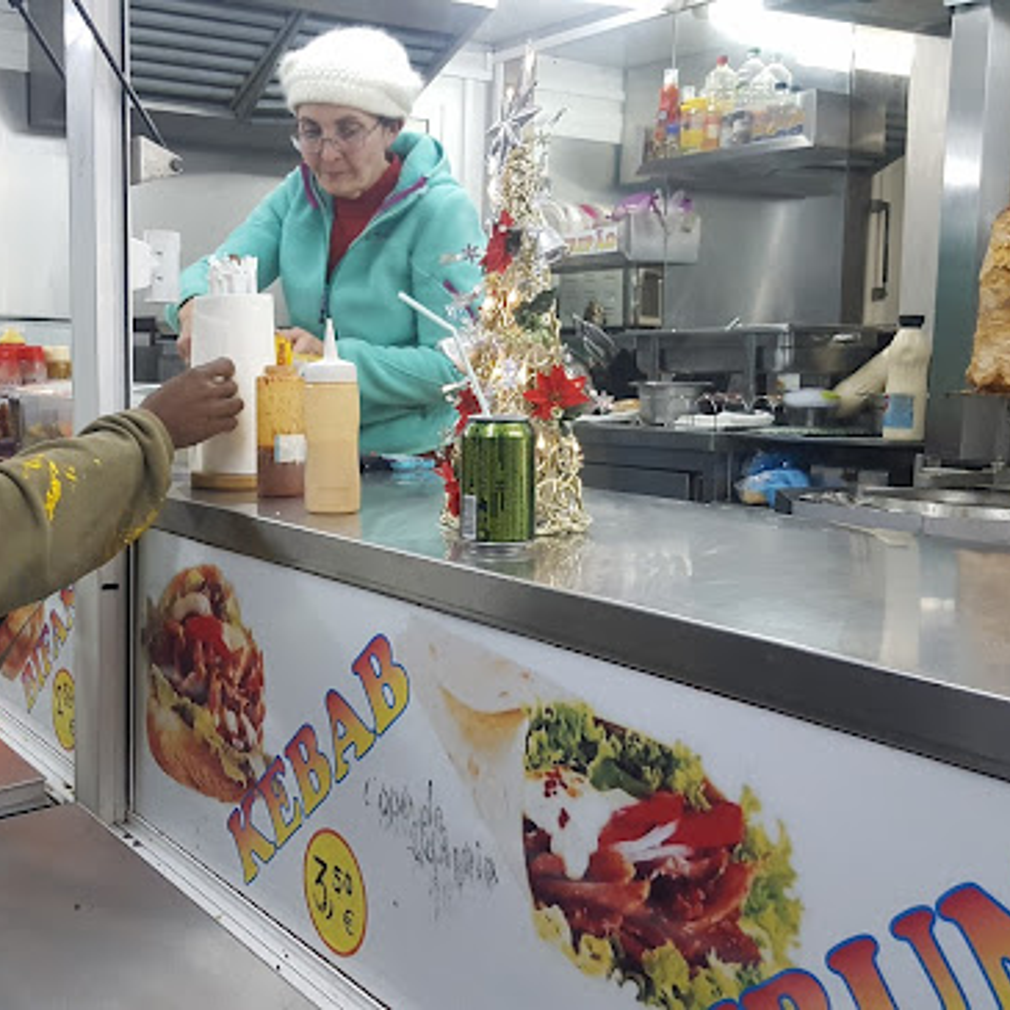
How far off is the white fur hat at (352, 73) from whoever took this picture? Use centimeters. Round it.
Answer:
Roughly 214 centimeters.
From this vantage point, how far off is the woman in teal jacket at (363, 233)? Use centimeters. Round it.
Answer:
Around 223 centimeters.
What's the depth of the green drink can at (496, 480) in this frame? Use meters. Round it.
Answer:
Around 1.48 meters.
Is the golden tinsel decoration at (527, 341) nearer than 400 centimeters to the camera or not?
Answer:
yes
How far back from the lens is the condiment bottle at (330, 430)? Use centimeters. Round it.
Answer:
About 177 centimeters from the camera.
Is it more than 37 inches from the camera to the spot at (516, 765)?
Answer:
yes
